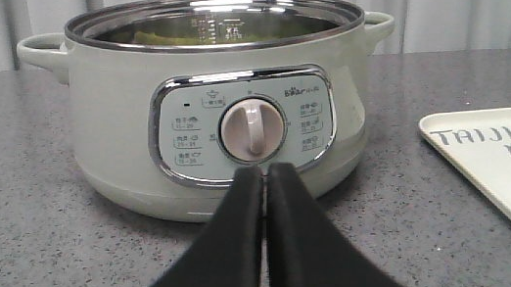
the pot distance along gripper axis = 16.4 cm.
the pot side relative to gripper (left/right) = Left.
